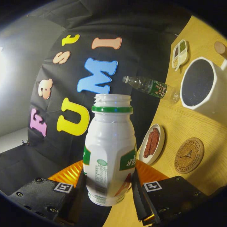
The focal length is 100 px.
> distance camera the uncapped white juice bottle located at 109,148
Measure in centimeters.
I'd say 8.0 centimeters.
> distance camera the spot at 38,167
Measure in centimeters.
I'd say 68.8 centimeters.
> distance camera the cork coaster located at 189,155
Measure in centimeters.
I'd say 15.9 centimeters.
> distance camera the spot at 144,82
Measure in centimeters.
I'd say 33.5 centimeters.
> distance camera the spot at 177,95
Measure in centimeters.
I'd say 30.6 centimeters.
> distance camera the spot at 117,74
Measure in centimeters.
I'd say 70.8 centimeters.
